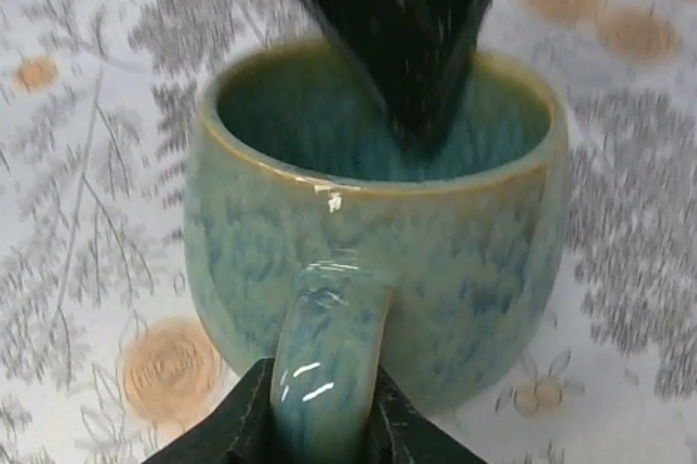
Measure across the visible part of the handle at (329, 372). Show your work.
Real span ≈ 1.9 cm
Edge pixels: (274, 362), (374, 380)
Span in the image = √((374 - 274)² + (380 - 362)²) = 102 px
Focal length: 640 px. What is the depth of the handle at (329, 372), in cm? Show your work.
Distance = focal length · real span / span in the image = 640 · 1.9 / 102 = 11.9 cm
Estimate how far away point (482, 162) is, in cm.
18.6
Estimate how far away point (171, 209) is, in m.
0.268
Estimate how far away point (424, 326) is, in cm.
14.2
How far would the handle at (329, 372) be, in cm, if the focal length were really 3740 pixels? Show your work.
Distance = focal length · real span / span in the image = 3740 · 1.9 / 102 = 69.7 cm
